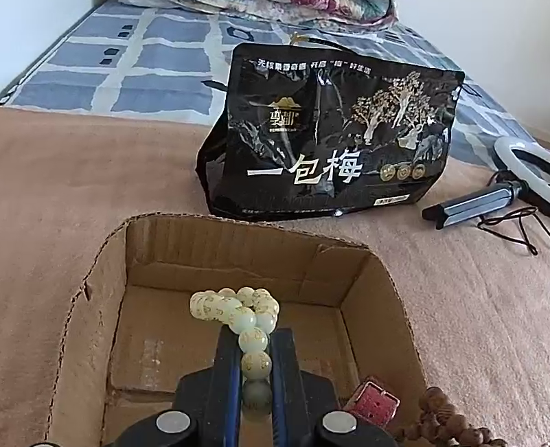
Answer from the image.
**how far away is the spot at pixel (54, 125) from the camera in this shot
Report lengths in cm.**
39.1

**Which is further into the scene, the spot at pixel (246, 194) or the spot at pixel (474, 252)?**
spot at pixel (474, 252)

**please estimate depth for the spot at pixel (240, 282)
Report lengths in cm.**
28.2

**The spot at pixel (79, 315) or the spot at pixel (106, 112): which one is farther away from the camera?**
spot at pixel (106, 112)

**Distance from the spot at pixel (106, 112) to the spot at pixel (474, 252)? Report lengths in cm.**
44.6

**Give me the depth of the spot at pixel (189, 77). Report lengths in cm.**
59.2

